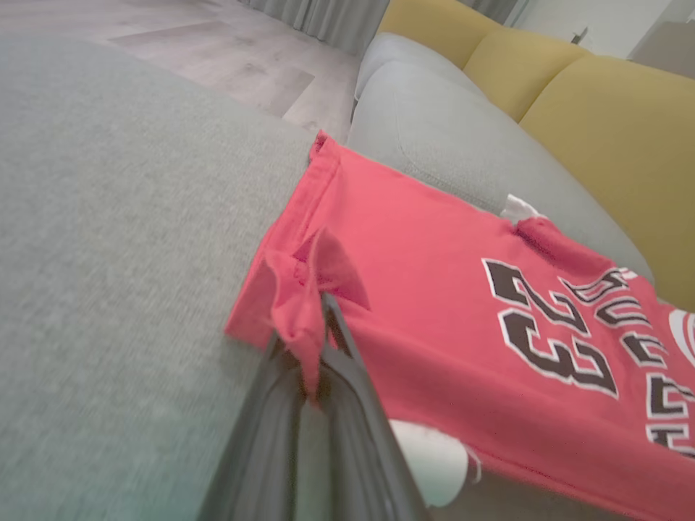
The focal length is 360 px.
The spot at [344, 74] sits 2474mm from the camera.
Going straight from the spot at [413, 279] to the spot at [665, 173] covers 896mm.
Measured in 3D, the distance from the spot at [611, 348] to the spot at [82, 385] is 302mm.
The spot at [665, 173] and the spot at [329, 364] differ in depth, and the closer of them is the spot at [329, 364].
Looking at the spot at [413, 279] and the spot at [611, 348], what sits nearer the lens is the spot at [413, 279].
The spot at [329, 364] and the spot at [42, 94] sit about 260mm from each other.
